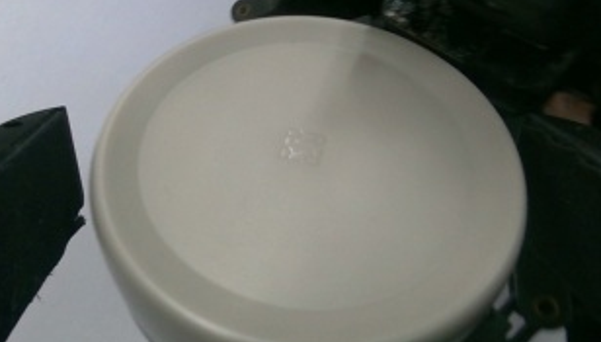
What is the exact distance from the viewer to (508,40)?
109 mm

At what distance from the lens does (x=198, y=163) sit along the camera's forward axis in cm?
7.9

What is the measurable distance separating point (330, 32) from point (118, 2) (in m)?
0.33

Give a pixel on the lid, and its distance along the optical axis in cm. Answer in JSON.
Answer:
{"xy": [311, 186], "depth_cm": 7.8}

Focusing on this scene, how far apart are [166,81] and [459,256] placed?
6.6 centimetres

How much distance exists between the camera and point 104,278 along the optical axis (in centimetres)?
22.7

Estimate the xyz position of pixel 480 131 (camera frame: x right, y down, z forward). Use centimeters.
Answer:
(3.5, -0.8, 8.6)

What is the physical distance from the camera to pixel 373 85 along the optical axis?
91mm

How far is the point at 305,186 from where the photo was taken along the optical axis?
0.257ft

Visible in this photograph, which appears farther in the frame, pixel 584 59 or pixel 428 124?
pixel 584 59

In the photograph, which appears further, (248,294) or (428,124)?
(428,124)

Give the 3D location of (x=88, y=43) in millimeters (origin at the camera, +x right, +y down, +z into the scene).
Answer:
(-171, -103, 327)

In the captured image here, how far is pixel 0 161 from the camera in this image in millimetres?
66

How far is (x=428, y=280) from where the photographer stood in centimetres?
7.0

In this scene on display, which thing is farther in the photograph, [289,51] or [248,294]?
[289,51]

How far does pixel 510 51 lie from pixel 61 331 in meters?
0.23

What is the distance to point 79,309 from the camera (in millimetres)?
216

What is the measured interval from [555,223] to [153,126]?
0.08 m
